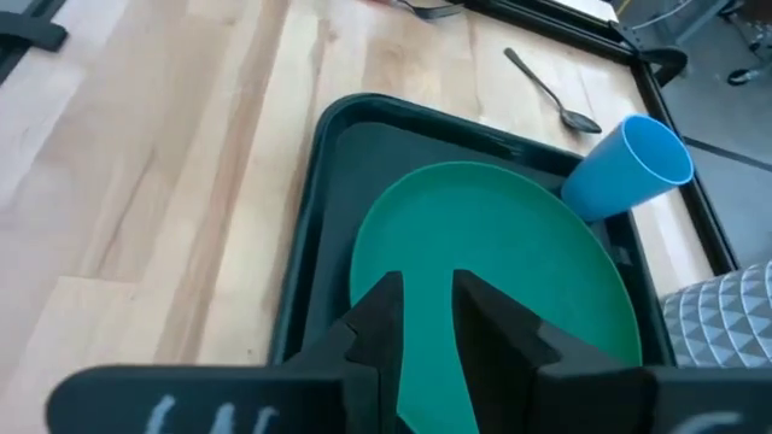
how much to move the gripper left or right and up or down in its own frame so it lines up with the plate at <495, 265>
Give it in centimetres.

The alignment correction needed for the plate at <495, 265> in the gripper's frame is 8.4 centimetres to the right and 10.6 centimetres down.

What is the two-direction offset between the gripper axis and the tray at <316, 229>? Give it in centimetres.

The in-plane displacement from the gripper axis to the tray at <316, 229> amounts to 6.7 centimetres to the left and 6.0 centimetres down.

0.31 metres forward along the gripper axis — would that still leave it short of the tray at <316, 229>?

No

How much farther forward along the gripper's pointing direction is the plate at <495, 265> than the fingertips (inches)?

I'd say 8.5 inches.

